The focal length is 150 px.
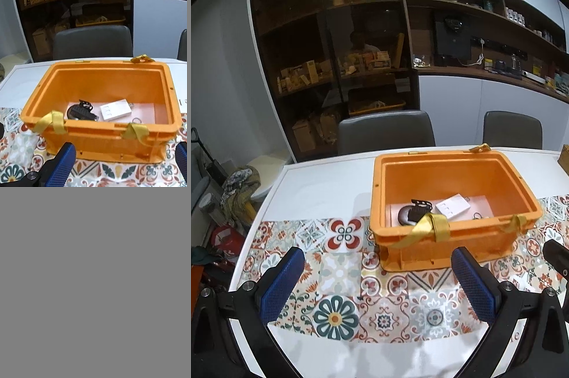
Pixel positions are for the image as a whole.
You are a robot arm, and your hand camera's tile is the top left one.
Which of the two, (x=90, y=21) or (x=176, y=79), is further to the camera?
(x=90, y=21)

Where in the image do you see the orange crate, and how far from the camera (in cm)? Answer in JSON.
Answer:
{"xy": [103, 111], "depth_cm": 39.9}

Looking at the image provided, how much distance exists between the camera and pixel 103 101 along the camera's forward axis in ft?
1.451

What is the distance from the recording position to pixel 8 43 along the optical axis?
5.023ft

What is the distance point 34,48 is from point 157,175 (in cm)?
130.7

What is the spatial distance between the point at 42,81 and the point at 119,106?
0.209 meters

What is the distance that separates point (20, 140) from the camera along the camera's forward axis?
41.2 cm

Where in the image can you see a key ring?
[136,121]

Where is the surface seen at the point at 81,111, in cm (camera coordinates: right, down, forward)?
(-3.0, 4.2, 37.3)

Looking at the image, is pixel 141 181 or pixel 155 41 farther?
pixel 155 41

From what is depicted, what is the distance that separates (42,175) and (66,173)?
0.024 m

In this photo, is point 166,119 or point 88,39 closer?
point 166,119

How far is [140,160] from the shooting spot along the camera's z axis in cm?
29.8

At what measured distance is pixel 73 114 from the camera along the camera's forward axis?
0.383m

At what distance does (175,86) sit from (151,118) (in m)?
0.184

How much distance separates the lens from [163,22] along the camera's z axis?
2.717ft

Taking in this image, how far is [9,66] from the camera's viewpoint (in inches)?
54.37

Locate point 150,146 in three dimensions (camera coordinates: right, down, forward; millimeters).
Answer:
(94, 89, 235)

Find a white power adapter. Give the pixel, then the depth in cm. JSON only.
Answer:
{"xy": [115, 110], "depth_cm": 39.5}

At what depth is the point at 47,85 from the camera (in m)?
0.355

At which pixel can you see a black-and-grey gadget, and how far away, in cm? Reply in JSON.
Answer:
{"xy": [80, 112], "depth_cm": 37.2}
